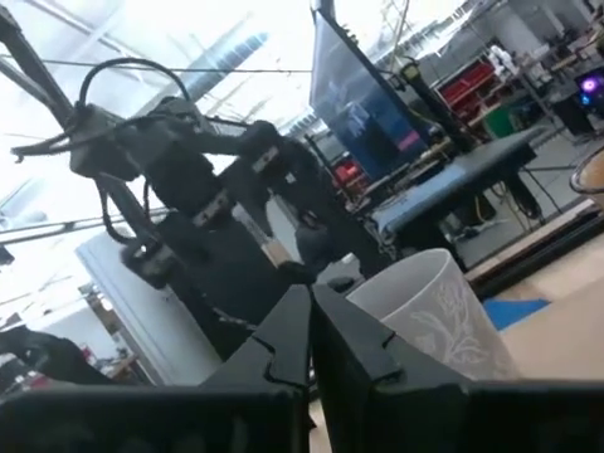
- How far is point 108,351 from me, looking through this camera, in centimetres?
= 401.6
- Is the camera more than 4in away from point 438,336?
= yes
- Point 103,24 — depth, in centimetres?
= 305.8
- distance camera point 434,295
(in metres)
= 0.240
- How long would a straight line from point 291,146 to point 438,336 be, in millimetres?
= 241
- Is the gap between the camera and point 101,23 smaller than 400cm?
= yes
